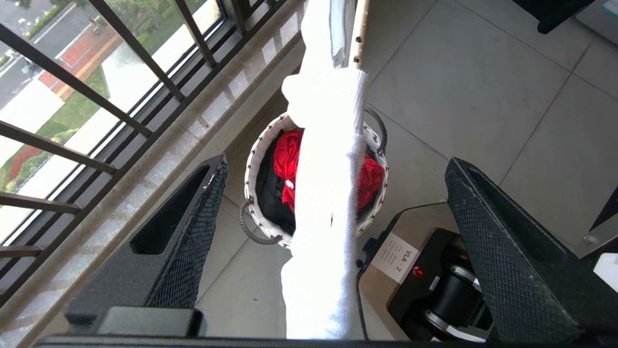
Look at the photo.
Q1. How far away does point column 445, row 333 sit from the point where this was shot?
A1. 82.3 centimetres from the camera.

